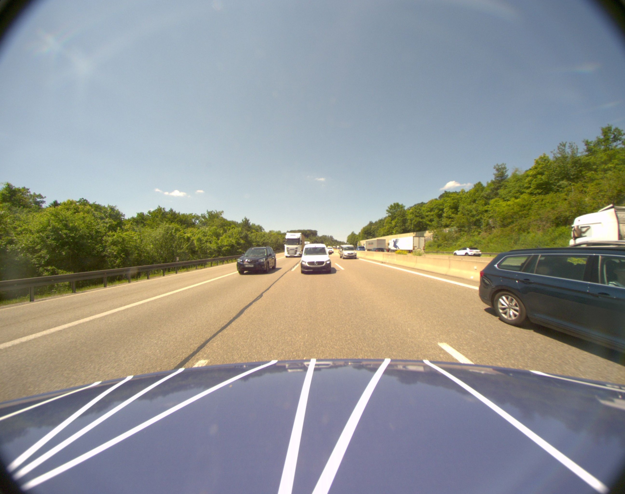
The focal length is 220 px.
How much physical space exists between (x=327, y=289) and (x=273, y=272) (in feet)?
23.6

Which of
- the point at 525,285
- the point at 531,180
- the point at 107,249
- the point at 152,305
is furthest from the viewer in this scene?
the point at 531,180

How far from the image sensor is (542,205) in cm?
3479

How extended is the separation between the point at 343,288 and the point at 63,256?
17221mm

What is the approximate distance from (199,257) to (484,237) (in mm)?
53835

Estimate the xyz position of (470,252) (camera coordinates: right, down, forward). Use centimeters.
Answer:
(2226, 39, 3122)

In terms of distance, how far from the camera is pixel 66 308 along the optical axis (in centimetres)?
676

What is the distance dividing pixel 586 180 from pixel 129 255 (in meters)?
60.6

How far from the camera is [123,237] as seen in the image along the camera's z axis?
16942 millimetres

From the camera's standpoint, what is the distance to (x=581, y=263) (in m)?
3.31

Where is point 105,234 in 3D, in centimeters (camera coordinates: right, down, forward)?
(-1657, -117, 1742)

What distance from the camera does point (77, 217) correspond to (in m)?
17.2

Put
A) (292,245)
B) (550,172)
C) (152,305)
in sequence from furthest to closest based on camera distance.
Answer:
(550,172) > (292,245) > (152,305)

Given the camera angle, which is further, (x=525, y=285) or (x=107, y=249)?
(x=107, y=249)

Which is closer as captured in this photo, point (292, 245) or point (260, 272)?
point (260, 272)

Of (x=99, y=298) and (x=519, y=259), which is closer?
(x=519, y=259)

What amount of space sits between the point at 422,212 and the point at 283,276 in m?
67.6

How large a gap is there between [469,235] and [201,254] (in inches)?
2134

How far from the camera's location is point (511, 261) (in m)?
4.24

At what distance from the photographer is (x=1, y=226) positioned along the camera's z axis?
11.3m

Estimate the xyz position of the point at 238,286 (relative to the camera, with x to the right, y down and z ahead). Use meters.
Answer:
(-3.35, 1.66, 9.71)

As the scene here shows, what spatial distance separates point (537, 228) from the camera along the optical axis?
120 feet

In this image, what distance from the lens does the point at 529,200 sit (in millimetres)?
37713
